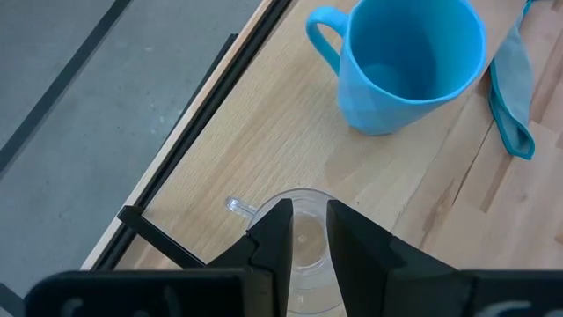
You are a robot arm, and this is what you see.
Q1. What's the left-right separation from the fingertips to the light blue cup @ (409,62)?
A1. 0.095 meters right, more or less.

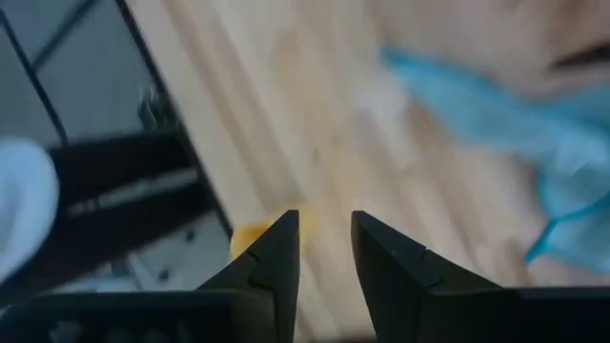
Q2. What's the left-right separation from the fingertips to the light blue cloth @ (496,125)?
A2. 0.179 meters right, more or less.

